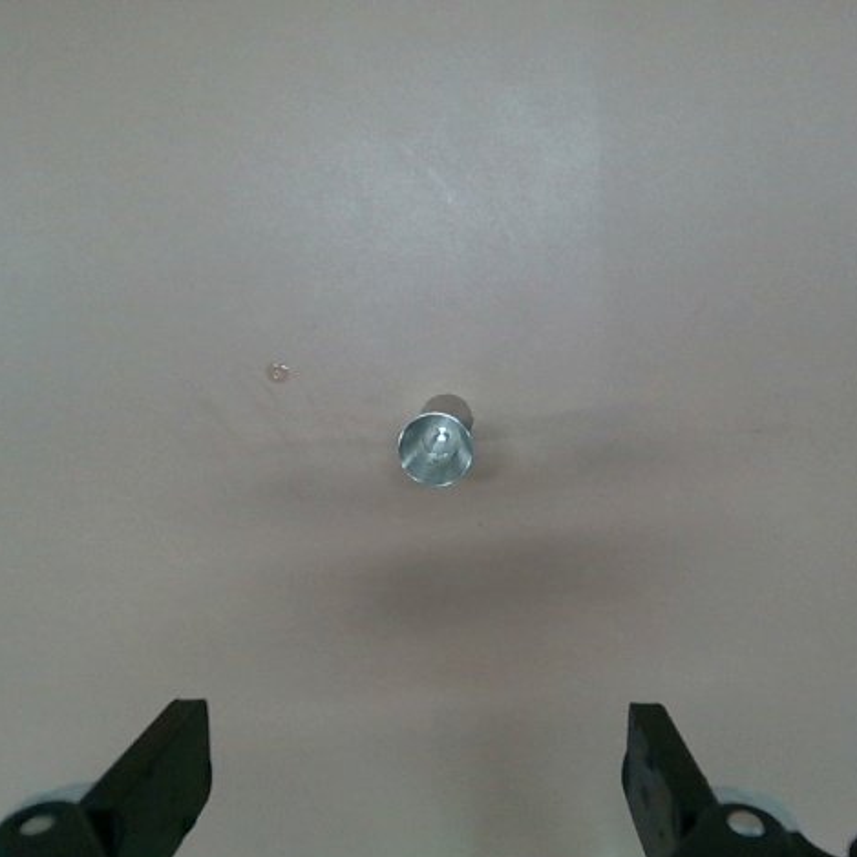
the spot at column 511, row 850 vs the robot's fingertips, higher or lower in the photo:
lower
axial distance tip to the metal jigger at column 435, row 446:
29.1 cm
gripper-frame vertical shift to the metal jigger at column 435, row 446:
3.7 cm up
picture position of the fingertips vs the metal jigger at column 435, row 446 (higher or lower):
lower
